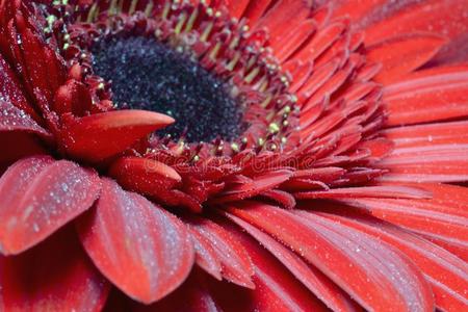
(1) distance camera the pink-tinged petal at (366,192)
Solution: Approximately 10.5 centimetres
